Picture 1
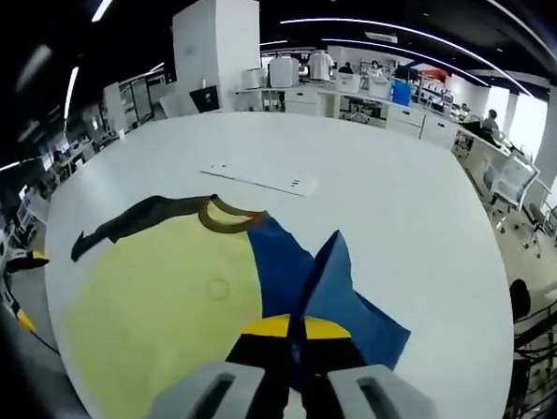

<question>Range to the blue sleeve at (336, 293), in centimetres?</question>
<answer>12.9 centimeters</answer>
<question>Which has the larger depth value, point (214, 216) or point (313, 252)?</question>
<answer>point (214, 216)</answer>
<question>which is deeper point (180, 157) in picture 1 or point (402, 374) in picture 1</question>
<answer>point (180, 157) in picture 1</answer>
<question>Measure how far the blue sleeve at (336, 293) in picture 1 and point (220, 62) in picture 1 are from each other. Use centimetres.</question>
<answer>293.5 centimeters</answer>
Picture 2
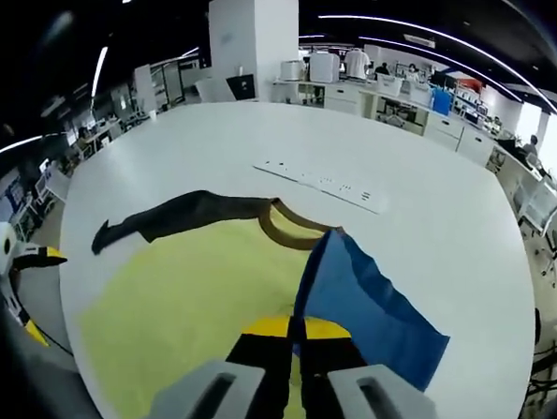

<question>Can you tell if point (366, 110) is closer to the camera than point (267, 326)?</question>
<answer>no</answer>
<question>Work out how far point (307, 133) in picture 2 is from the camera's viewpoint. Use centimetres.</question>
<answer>59.3 centimeters</answer>
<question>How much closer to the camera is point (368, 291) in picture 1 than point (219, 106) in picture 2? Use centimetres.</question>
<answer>89.2 centimeters</answer>
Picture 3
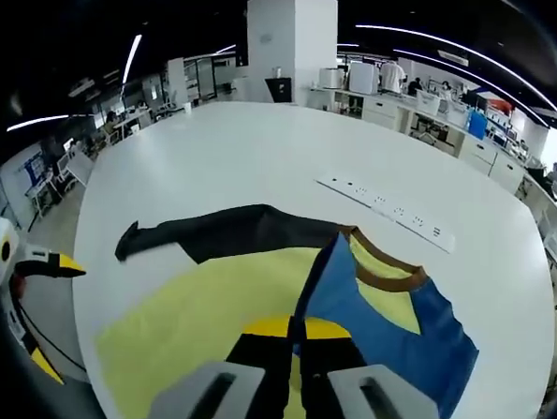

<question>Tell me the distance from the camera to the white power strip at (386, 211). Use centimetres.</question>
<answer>31.9 centimeters</answer>
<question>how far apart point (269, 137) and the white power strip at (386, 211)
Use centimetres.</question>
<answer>45.2 centimeters</answer>
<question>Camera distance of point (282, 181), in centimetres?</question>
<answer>40.5 centimeters</answer>
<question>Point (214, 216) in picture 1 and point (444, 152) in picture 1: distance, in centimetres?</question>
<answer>83.8 centimeters</answer>
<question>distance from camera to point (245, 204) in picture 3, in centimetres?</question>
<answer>35.5 centimeters</answer>
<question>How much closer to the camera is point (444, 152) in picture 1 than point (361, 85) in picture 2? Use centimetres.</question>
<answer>134.9 centimeters</answer>
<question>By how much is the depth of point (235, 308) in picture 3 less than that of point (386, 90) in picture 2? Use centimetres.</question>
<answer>133.1 centimeters</answer>
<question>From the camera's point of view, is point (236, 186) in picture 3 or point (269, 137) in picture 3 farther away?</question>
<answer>point (269, 137) in picture 3</answer>
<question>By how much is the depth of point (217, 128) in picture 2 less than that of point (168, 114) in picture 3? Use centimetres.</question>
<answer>373.6 centimeters</answer>
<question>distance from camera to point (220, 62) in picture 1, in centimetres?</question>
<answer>204.0 centimeters</answer>
